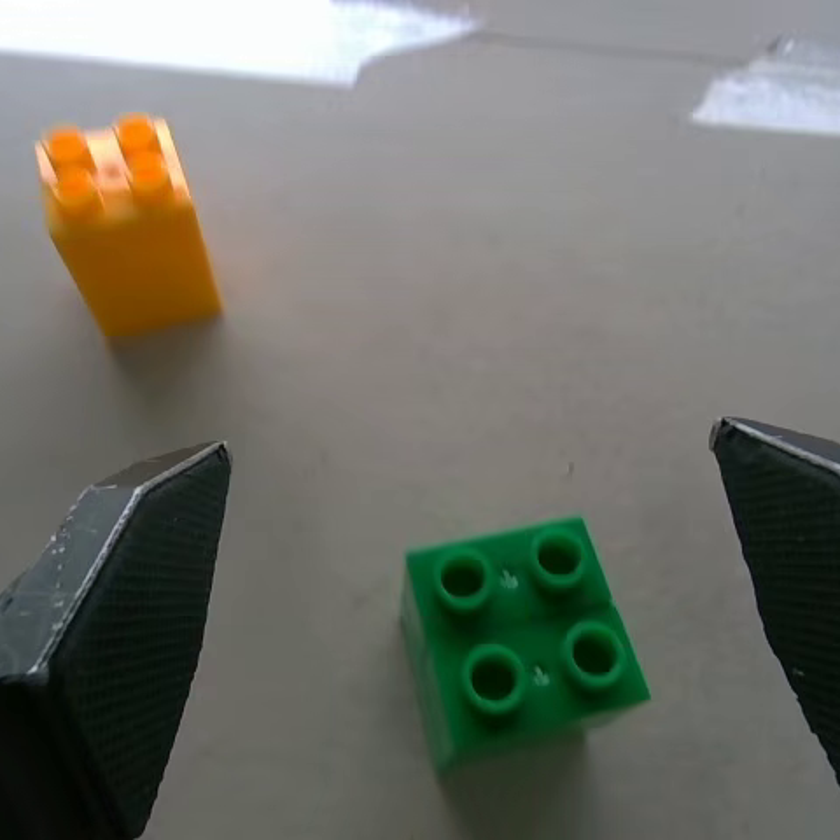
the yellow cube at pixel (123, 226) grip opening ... 3.1 cm
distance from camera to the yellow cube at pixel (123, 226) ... 15.5 cm
